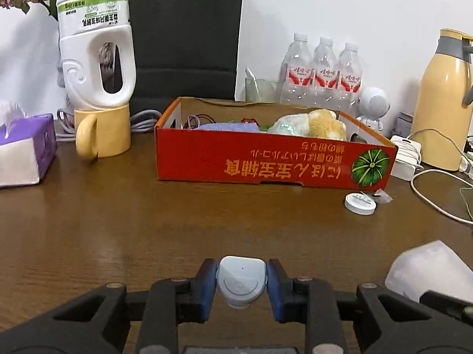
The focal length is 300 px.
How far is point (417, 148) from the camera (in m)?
0.513
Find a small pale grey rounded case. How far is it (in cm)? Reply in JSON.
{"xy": [242, 281], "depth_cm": 13.4}
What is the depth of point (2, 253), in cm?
21.1
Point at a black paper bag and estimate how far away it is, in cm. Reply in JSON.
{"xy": [187, 36], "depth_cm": 51.1}
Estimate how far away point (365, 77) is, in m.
0.664
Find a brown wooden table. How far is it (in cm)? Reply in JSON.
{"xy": [86, 237], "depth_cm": 25.4}
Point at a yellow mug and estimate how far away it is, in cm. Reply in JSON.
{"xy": [103, 131], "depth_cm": 40.7}
